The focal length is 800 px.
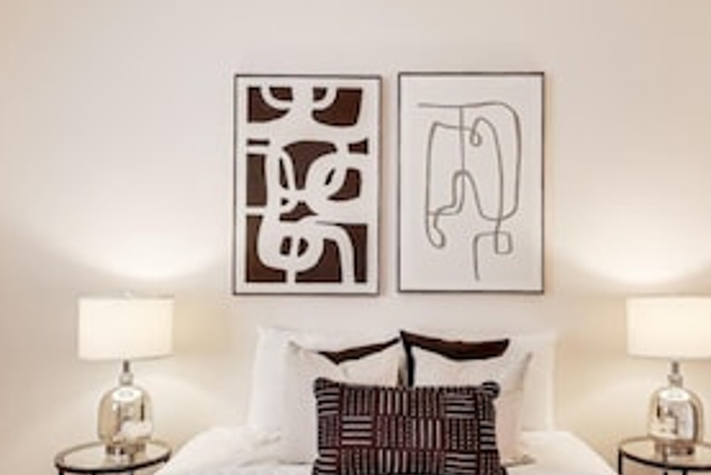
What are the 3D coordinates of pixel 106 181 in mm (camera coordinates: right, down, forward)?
(-1047, -232, 3415)

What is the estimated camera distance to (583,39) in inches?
132

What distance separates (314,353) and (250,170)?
0.90m

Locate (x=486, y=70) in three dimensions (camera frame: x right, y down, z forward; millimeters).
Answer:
(554, -696, 3374)

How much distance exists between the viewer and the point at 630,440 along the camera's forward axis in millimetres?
3218

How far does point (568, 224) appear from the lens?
131 inches

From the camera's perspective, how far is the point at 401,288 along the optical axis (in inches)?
131

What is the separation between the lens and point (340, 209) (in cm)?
335

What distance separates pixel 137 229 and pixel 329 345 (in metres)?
1.00

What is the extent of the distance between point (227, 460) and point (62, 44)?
6.32 ft

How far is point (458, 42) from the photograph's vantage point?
3.38m

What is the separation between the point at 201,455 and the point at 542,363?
1.32m

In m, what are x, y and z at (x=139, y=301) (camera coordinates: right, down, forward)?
(-0.82, 0.25, 3.06)

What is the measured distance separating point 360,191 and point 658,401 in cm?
147

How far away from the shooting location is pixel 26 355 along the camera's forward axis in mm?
3402

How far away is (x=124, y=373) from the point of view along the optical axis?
318 centimetres

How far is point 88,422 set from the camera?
11.1 feet

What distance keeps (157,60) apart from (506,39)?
147cm
